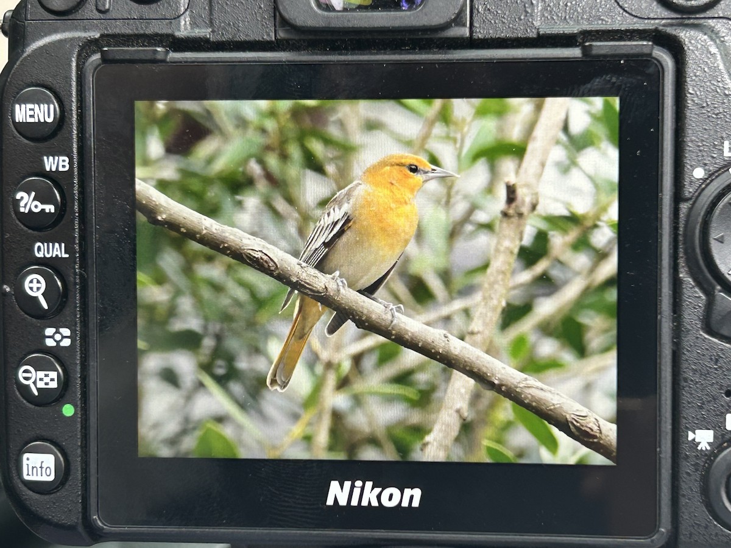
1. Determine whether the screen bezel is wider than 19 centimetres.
no
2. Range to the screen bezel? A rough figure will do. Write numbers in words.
thirteen centimetres
